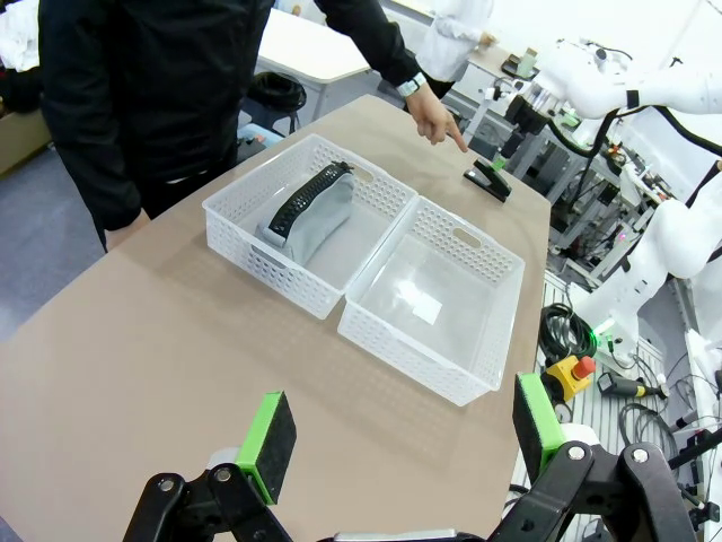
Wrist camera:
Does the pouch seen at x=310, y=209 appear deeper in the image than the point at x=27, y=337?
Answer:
yes
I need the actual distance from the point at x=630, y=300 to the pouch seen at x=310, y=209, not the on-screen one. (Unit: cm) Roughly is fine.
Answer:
Looks like 76 cm.
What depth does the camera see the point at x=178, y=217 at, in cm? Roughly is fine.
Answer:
The point at x=178, y=217 sits about 55 cm away.
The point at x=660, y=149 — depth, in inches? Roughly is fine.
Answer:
106 in or so.
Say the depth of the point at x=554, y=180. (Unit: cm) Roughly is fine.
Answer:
The depth is 254 cm.
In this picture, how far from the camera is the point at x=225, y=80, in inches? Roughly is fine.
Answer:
About 22 in from the camera.
